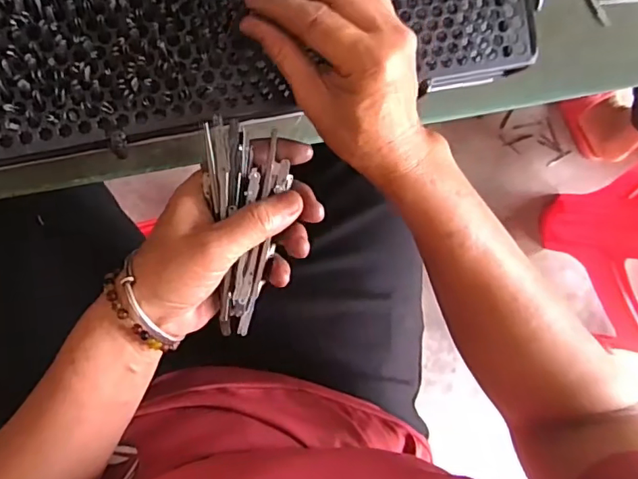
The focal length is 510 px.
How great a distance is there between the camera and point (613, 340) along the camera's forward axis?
1277 millimetres

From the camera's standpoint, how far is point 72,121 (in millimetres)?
289

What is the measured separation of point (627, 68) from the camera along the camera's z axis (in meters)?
0.519

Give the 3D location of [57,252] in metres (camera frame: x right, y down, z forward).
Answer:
(-0.263, 0.013, 0.475)

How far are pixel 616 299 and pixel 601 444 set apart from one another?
925 mm

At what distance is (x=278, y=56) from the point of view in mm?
285

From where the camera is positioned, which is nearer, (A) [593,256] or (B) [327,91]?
(B) [327,91]

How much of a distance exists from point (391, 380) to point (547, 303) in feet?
0.557

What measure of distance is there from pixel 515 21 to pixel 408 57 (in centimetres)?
15.1

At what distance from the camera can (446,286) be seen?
353 millimetres

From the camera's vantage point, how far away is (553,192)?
1220mm

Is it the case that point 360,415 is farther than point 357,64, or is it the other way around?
point 360,415

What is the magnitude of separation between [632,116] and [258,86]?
3.391ft

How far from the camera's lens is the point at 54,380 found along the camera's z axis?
10.86 inches

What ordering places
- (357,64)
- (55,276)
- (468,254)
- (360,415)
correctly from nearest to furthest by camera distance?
(357,64), (468,254), (360,415), (55,276)

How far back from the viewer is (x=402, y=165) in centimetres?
30.8

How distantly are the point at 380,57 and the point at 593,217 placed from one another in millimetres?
997

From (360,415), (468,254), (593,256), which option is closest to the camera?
(468,254)

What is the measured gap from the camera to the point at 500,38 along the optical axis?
37.8 cm

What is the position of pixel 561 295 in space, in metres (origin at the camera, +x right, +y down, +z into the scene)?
(0.564, 0.130, 1.340)

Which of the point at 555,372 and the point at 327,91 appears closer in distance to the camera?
the point at 327,91

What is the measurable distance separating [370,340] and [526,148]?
2.929ft

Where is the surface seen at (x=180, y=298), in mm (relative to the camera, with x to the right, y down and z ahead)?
(-77, 32, 271)
